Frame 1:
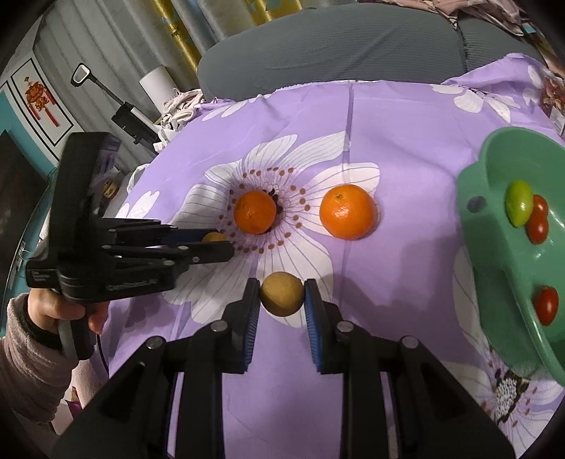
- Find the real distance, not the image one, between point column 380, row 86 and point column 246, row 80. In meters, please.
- 0.376 m
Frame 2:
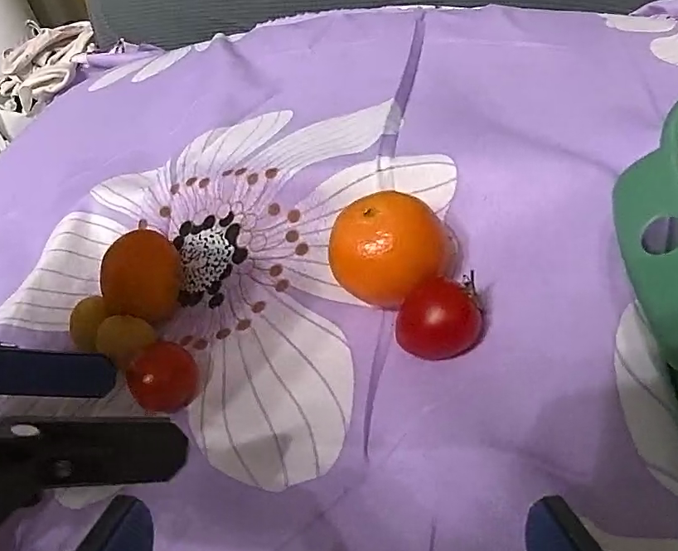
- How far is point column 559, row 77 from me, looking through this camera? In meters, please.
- 0.308 m
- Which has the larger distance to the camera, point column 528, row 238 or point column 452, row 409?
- Point column 528, row 238
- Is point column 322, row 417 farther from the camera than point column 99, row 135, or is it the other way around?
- Point column 99, row 135
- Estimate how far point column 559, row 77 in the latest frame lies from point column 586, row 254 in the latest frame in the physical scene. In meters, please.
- 0.201 m
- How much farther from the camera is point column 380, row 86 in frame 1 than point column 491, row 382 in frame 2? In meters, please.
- 0.165 m
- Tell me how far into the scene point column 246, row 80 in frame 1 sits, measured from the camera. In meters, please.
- 0.505 m
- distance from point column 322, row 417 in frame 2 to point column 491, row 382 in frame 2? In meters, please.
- 0.061 m
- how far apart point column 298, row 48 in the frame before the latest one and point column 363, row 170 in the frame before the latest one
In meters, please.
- 0.455 m
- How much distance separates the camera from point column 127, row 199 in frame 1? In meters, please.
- 0.418 m
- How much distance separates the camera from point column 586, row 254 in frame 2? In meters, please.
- 0.168 m
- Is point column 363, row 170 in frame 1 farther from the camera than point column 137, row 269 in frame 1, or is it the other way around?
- Point column 363, row 170 in frame 1
